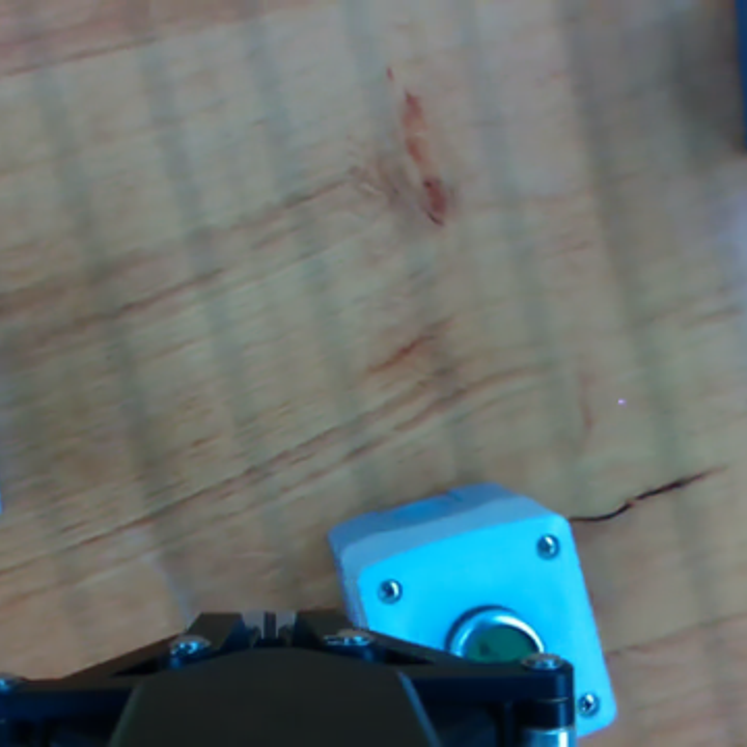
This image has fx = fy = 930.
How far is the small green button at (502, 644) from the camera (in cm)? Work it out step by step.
Actual size ≈ 2.0 cm
Edges: (467, 644), (534, 644)
Apparent size = 534 − 467 = 67 px
Depth = focal length × actual size ÷ apparent size = 930 × 2.0 ÷ 67 = 27.8 cm
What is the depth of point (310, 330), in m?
0.364
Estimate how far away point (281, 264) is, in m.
0.362
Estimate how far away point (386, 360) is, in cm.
36.7
